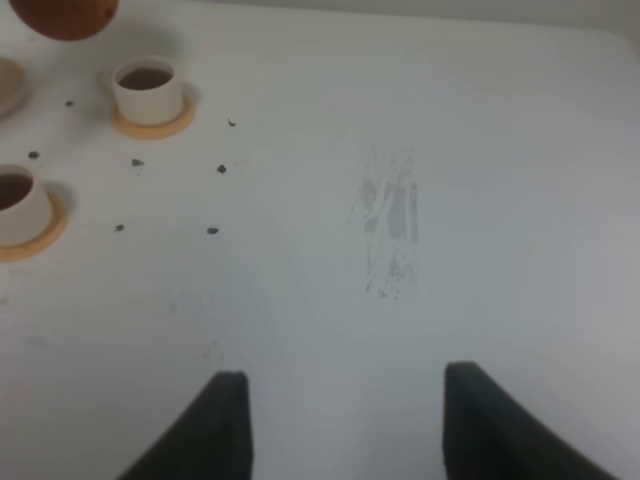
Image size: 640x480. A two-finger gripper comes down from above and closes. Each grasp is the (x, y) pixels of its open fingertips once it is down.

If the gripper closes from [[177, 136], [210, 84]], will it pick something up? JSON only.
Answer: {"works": false, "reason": "slips"}

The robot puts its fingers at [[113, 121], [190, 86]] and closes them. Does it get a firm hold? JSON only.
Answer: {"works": true}

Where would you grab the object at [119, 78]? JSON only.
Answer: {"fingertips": [[104, 107], [195, 93]]}

